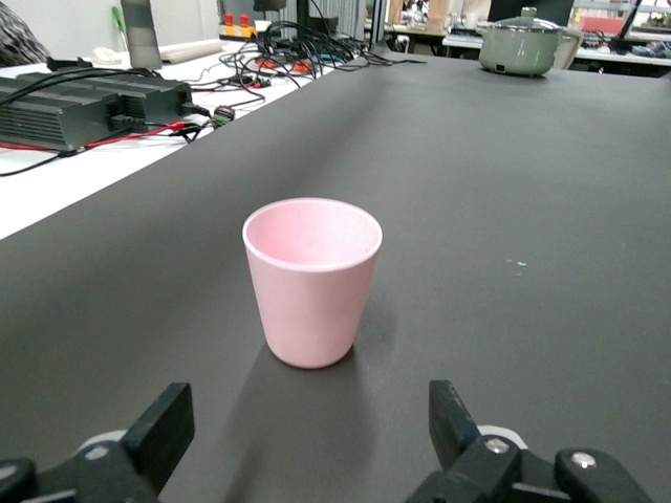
To grasp the pink cup, the gripper must open about 2.6 inches.
The maximum extent of the pink cup is roughly 4.0 inches.
The estimated depth of the pink cup from the camera is 10.3 inches.
